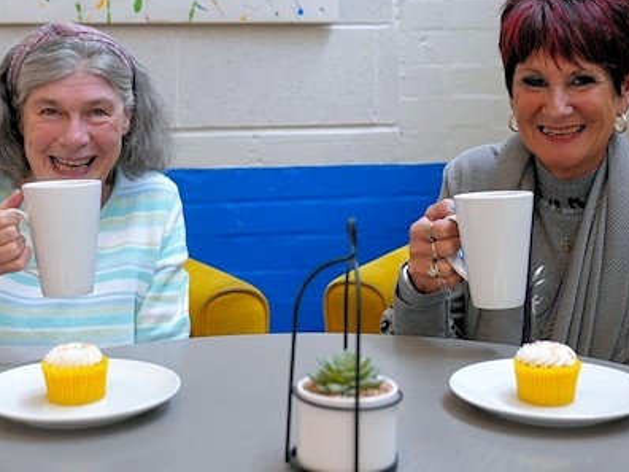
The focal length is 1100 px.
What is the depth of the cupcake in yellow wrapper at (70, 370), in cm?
115.4
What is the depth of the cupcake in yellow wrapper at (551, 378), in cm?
113.9
